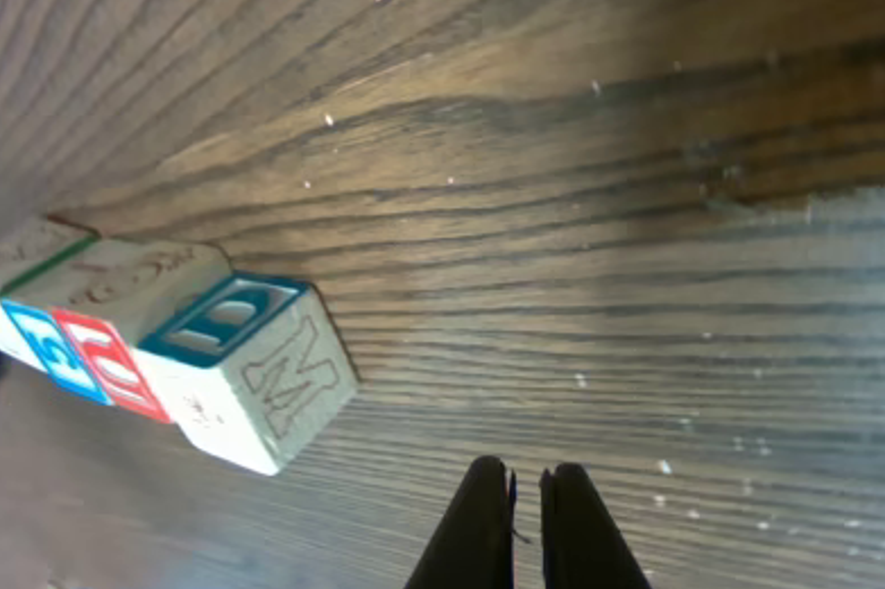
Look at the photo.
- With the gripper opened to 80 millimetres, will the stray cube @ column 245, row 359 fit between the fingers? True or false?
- True.
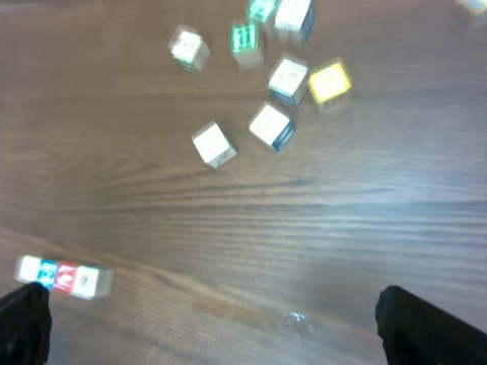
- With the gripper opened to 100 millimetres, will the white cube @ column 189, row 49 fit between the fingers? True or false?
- True.
